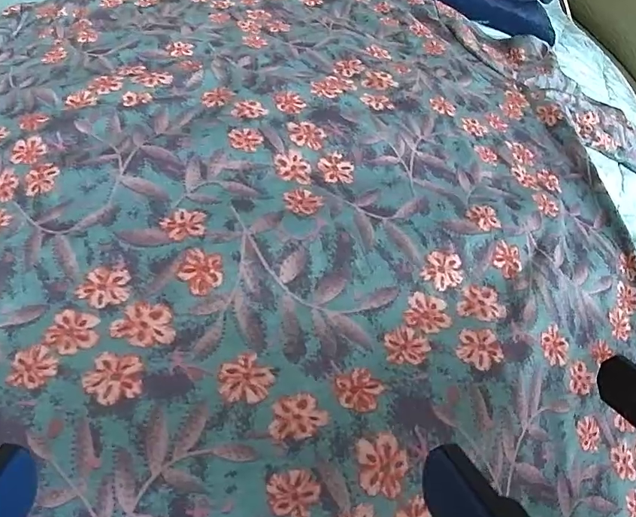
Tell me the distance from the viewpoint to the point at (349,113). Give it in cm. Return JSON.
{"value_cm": 23.3}
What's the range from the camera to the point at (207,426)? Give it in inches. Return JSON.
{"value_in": 5.1}
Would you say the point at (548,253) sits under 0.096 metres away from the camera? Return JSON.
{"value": false}
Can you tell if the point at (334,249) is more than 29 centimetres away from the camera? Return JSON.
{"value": false}
